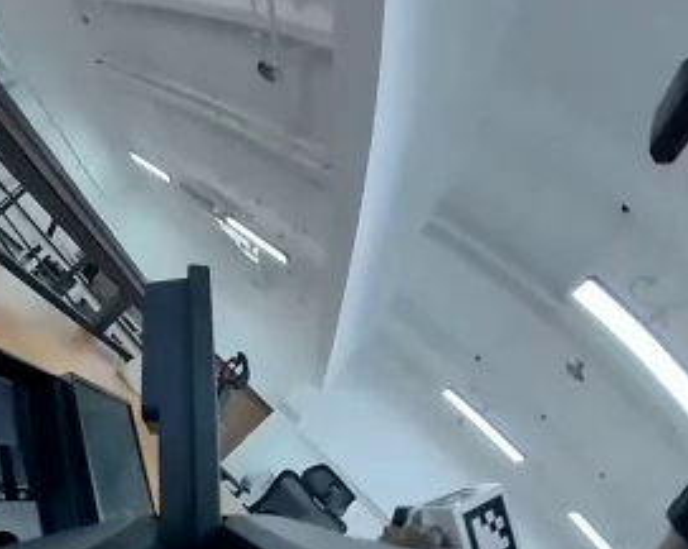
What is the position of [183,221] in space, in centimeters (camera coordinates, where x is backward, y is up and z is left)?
(-606.4, 95.7, 262.0)

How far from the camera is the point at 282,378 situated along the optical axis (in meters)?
5.39

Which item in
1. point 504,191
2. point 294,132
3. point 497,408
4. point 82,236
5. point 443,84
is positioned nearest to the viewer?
point 82,236

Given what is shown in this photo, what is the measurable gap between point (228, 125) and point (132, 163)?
2.54 metres

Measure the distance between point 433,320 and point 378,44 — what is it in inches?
152.22

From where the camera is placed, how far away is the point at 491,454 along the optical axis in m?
5.19

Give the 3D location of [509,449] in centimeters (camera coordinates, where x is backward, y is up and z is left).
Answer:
(-486.0, -211.0, -223.4)

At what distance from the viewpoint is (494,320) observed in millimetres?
4193

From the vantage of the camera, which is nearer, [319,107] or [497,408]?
[319,107]

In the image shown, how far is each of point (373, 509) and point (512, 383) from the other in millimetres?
2316

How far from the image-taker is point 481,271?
3.88 metres

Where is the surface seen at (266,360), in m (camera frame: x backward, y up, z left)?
(-5.470, -1.256, 1.073)

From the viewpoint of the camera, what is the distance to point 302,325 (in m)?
5.81

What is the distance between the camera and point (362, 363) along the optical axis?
18.794 feet

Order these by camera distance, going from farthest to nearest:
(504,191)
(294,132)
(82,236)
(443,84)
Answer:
(294,132) > (504,191) > (443,84) > (82,236)

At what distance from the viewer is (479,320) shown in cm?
433.9

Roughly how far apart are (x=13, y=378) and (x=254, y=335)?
5714 millimetres

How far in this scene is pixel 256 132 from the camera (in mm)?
4246

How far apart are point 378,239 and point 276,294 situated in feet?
11.19

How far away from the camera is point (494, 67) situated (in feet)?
8.33

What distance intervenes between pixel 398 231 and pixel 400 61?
1660mm

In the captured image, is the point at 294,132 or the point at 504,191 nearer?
the point at 504,191

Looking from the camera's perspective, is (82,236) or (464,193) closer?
(82,236)
